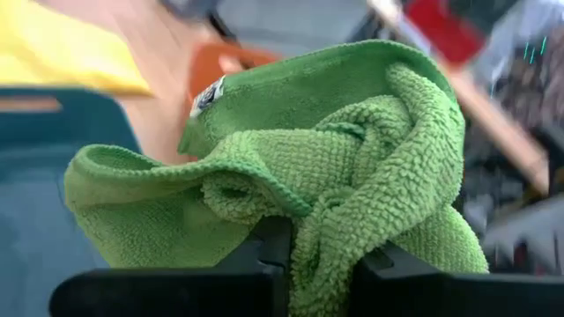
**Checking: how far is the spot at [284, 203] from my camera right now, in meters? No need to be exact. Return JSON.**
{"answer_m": 0.09}

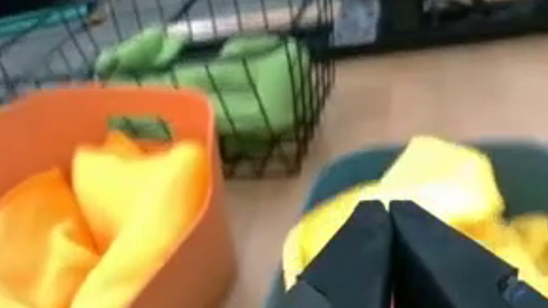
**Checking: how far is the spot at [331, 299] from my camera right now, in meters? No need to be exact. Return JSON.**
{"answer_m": 0.07}

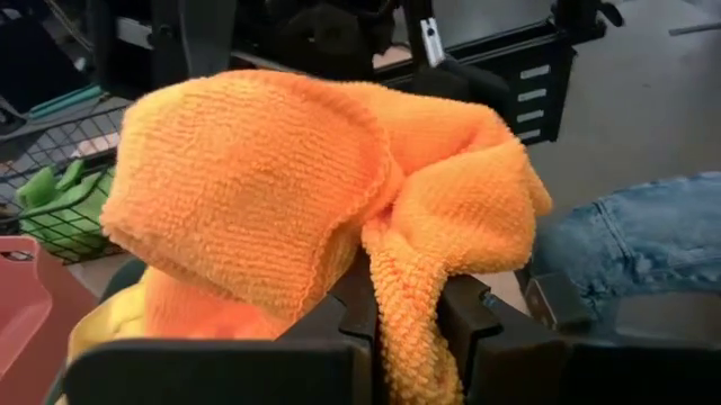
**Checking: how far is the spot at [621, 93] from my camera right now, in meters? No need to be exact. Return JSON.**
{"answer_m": 1.77}

